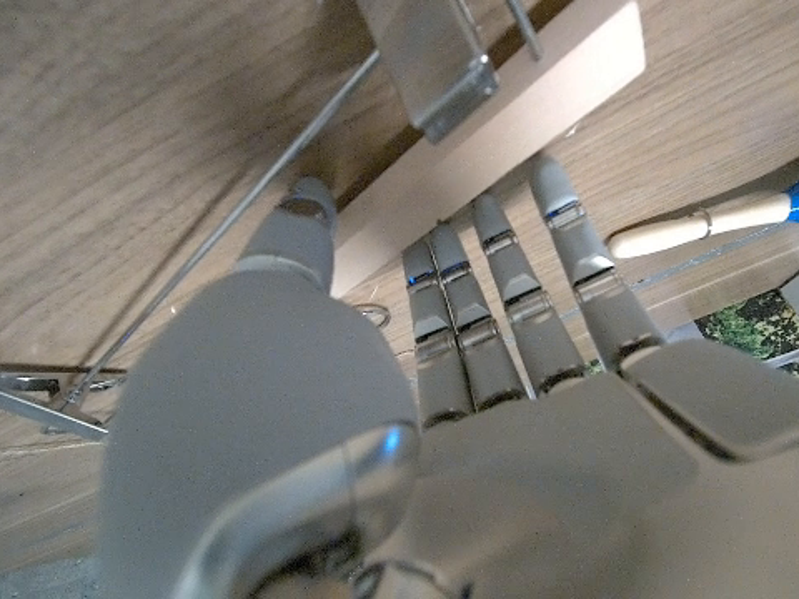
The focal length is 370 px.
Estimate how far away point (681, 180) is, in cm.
21.6
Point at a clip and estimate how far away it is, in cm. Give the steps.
Location: (436, 70)
Opposite edges: (390, 74), (479, 36)
Span in pixels = √((479 − 390)² + (74 − 36)²) = 97 px
Actual span ≈ 1.9 cm
Depth = focal length × actual span ÷ span in pixels = 370 × 1.9 ÷ 97 = 7.2 cm
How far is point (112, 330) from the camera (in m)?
0.175
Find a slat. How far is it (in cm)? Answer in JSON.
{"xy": [498, 142], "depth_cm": 12.0}
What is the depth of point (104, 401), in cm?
23.1
